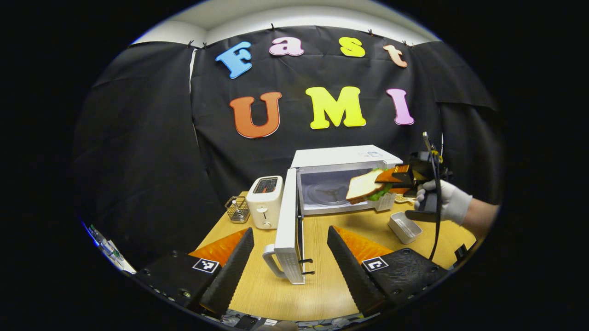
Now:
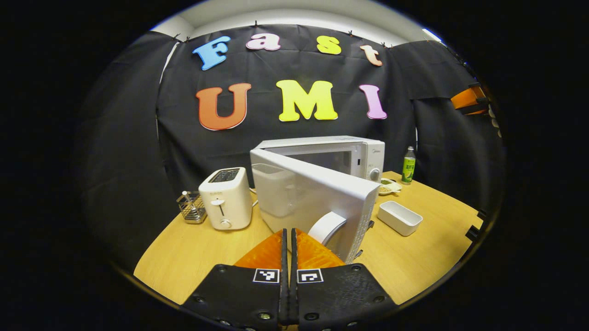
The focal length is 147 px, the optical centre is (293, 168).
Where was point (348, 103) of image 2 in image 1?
[376, 109]
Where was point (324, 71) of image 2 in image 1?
[351, 76]
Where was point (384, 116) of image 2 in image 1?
[411, 121]
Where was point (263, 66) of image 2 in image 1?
[290, 73]
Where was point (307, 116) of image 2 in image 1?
[337, 124]
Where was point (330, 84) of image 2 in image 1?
[358, 90]
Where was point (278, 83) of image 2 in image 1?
[307, 91]
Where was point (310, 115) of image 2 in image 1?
[340, 122]
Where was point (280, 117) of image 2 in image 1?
[312, 125]
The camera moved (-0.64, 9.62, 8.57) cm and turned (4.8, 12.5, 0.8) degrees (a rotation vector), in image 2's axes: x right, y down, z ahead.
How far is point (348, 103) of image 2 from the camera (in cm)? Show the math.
In image 1: (376, 109)
Lens distortion: too large to triangulate
Depth by eye ≈ 77.8 cm
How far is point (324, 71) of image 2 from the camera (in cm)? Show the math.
In image 1: (351, 76)
Lens distortion: too large to triangulate
Depth by eye ≈ 72.1 cm
